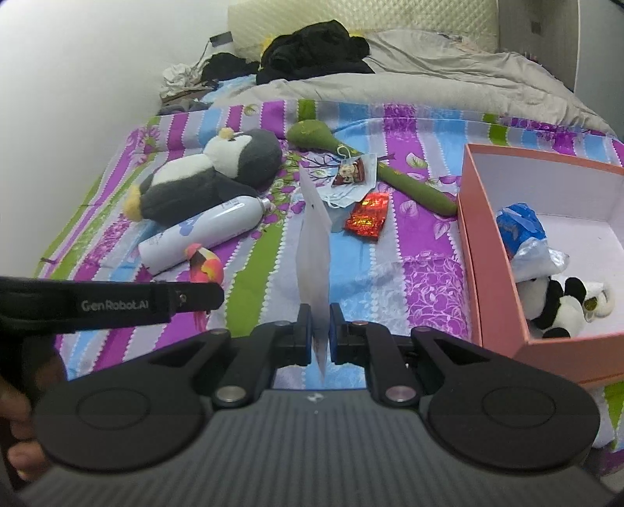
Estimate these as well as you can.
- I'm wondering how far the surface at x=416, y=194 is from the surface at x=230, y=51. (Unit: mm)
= 1955
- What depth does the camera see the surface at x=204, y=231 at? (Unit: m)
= 0.43
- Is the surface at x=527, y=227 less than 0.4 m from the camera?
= Yes
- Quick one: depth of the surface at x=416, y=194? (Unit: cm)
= 45
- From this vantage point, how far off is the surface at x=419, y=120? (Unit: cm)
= 60
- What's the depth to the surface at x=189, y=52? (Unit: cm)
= 167
